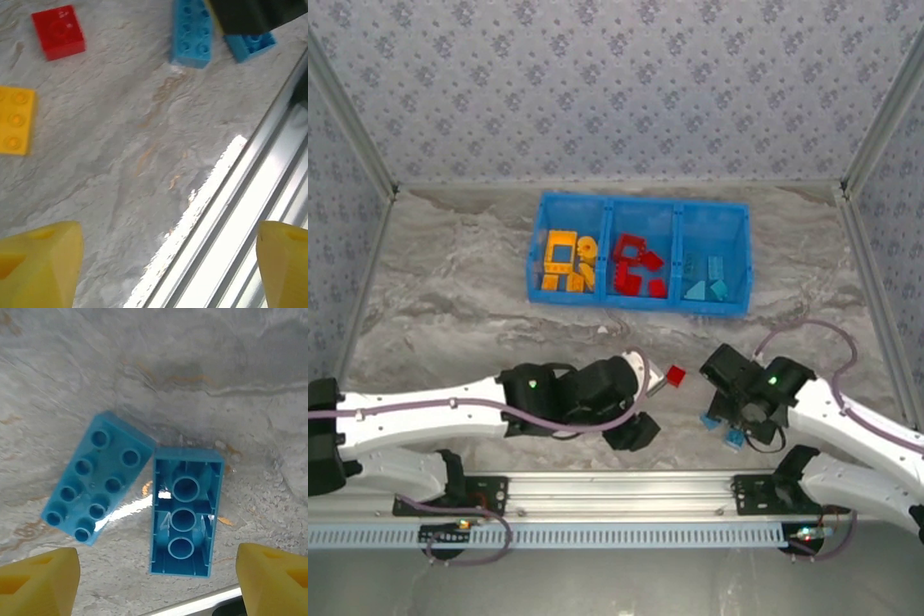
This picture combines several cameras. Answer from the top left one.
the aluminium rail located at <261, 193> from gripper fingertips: 18.6 cm
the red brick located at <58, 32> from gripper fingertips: 18.7 cm
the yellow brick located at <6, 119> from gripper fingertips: 16.5 cm
